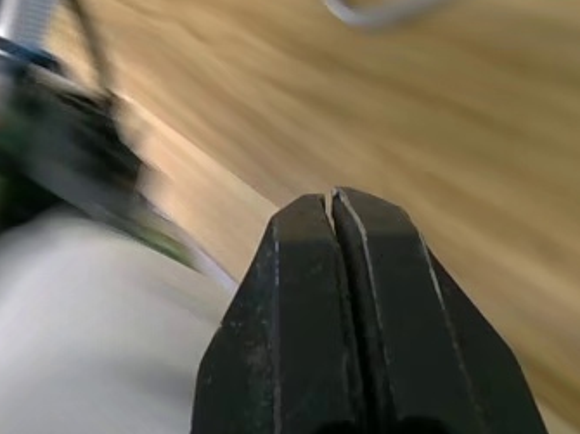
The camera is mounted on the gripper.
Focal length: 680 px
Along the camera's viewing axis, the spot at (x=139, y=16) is 20.1 inches out.
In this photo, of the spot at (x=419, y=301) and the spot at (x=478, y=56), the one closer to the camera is the spot at (x=419, y=301).
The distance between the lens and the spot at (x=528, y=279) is 11.0 inches.
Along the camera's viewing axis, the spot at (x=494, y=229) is 11.4 inches out.
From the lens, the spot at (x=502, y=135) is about 11.3 inches away.
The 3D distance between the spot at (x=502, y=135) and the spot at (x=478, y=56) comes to 1.5 inches.
